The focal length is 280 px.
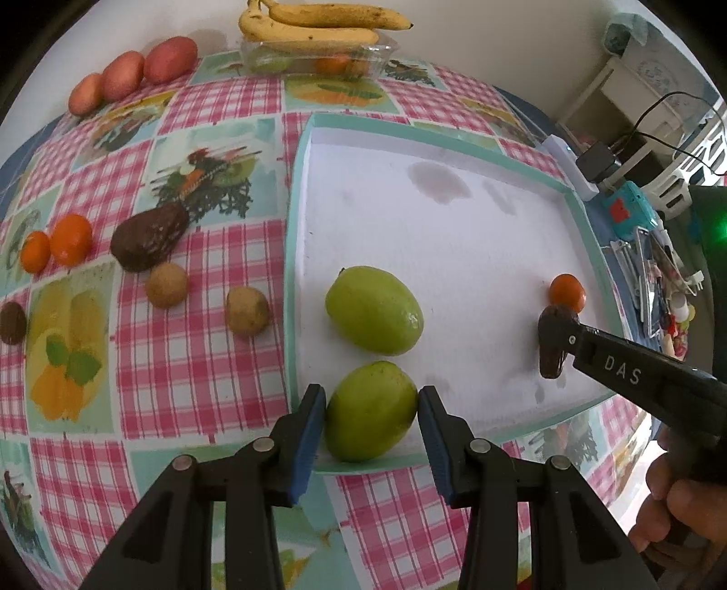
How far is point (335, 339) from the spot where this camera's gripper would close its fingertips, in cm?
3.3

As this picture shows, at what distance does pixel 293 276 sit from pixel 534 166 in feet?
1.070

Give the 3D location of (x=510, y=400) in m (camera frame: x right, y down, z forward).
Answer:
(0.096, 0.055, 0.166)

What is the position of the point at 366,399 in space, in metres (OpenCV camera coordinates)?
(0.000, 0.032, 0.108)

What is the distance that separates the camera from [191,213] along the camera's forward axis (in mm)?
152

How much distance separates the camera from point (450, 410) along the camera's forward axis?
6.06 inches

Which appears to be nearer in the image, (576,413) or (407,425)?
(407,425)

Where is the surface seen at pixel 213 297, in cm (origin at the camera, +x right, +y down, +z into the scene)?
(-8.8, -1.3, 14.2)

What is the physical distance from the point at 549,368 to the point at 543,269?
93mm

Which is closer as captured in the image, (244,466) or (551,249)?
(244,466)

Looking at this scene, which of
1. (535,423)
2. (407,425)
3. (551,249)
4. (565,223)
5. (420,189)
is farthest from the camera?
(565,223)

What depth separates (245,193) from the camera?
16.6 centimetres

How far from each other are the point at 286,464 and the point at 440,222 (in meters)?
0.182

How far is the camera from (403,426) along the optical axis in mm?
111

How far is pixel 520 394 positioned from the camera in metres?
0.169

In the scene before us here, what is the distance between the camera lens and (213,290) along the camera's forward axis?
0.469 ft

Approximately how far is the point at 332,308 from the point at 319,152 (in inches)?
5.37

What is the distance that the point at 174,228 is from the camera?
0.133 meters

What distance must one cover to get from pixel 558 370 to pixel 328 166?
0.726 feet

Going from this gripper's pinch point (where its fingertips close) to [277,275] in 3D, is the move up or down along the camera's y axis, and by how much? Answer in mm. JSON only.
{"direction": "up", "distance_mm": 60}

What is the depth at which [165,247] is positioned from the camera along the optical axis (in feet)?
0.428

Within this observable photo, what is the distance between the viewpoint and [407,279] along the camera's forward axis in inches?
6.69

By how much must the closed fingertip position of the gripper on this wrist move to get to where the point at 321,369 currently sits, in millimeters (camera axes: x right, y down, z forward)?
(-23, -9, 9)

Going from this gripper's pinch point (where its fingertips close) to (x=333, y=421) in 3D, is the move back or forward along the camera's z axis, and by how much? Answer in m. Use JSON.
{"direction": "back", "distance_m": 0.020}

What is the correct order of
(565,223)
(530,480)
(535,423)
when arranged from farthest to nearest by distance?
1. (565,223)
2. (535,423)
3. (530,480)

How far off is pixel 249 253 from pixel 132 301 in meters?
0.084

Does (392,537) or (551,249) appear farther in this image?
(551,249)
